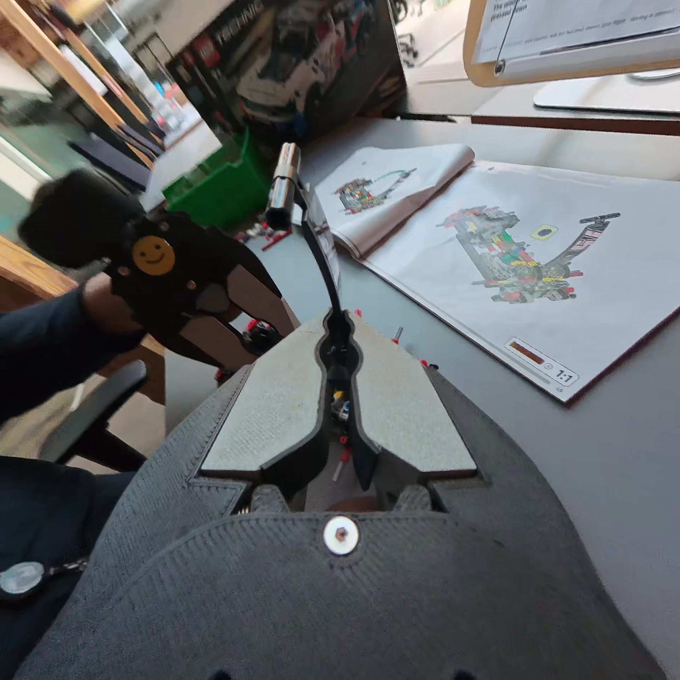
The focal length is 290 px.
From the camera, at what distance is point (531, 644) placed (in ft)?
0.128

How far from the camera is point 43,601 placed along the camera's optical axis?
224 mm

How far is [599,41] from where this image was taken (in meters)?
0.238

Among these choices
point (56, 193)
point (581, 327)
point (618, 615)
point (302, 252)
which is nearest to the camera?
point (618, 615)

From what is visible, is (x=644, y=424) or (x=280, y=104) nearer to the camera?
(x=644, y=424)

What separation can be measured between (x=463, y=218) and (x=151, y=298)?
0.971ft

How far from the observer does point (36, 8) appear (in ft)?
13.353

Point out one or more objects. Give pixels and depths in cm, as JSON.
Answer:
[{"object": "thin black curved panel", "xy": [320, 239], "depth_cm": 11.4}]

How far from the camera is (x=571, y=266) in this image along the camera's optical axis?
0.720 ft

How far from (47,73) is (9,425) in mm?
5958

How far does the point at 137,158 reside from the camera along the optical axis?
4227mm

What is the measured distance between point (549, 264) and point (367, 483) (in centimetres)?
22.0

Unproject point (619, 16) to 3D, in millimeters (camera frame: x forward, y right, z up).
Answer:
(226, 221, 256)

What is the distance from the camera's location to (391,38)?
1.816 feet

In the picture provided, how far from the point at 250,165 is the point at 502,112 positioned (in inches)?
16.89

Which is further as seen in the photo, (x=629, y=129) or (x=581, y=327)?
(x=629, y=129)

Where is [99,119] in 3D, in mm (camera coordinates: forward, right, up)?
(4805, -4047, 3719)

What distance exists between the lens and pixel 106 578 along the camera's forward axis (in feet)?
0.156
